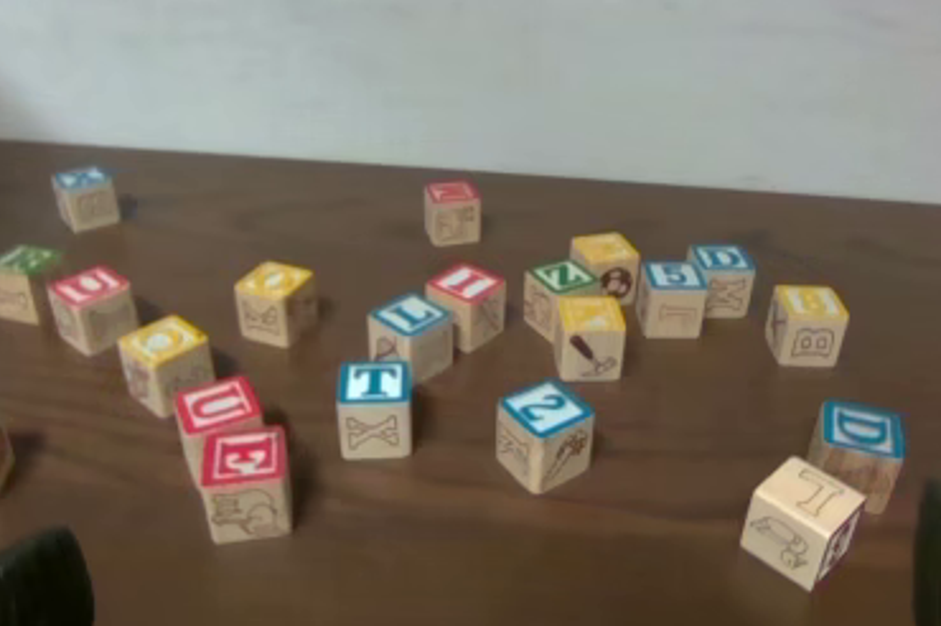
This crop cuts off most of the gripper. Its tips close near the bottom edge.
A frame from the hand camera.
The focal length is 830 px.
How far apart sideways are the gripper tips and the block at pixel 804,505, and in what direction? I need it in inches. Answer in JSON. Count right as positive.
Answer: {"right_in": 4.4}
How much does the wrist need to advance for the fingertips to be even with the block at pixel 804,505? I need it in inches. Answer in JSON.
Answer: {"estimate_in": 6.7}
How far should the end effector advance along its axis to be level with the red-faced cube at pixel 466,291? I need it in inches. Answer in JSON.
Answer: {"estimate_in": 12.1}
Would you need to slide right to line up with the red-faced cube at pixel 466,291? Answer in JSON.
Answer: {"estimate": false}
